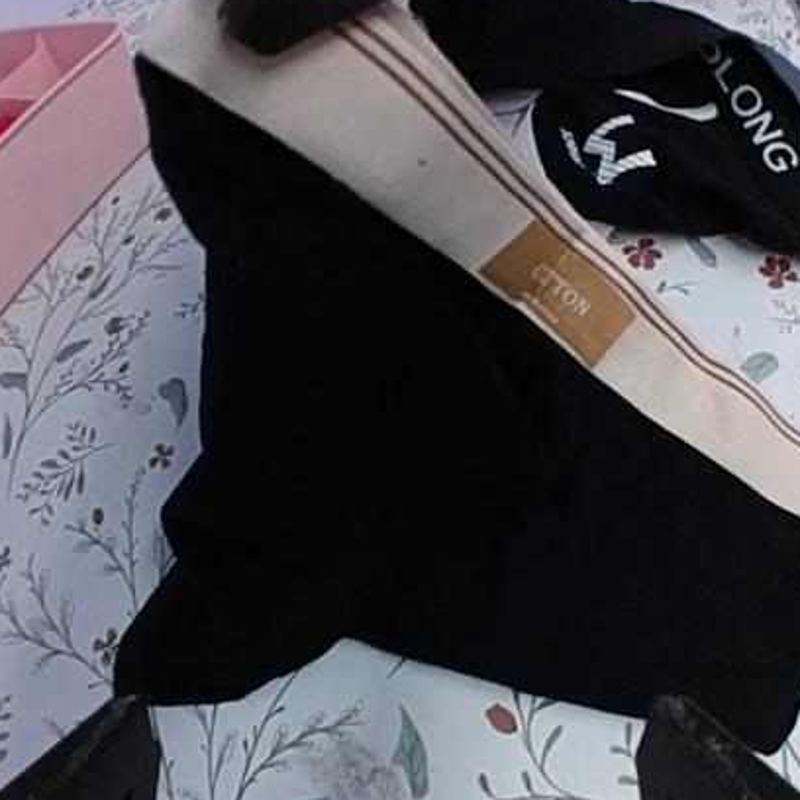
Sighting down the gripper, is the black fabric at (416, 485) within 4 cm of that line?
Yes.
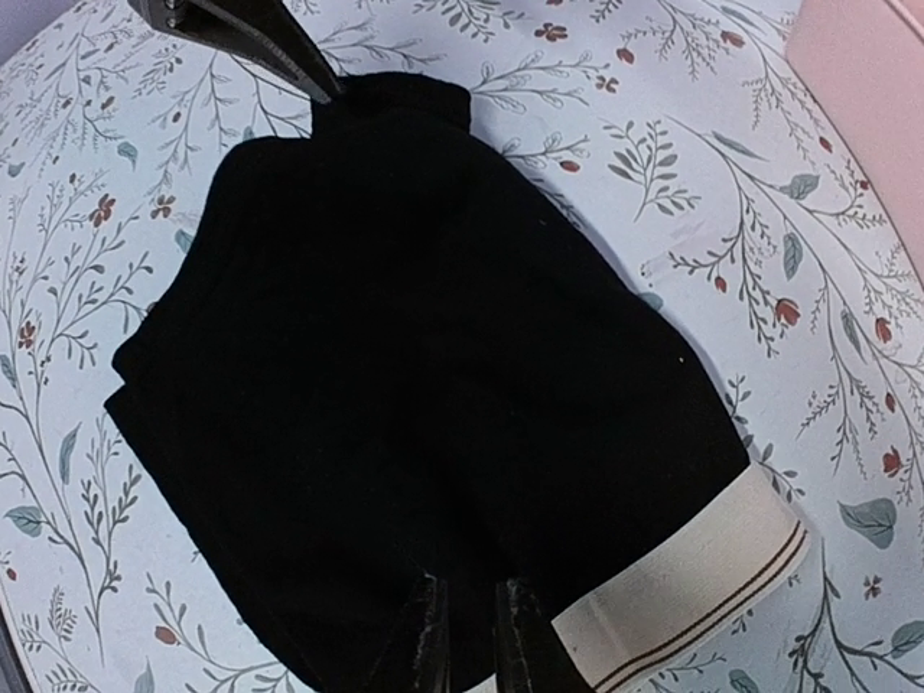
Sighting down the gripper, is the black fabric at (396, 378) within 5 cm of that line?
Yes.
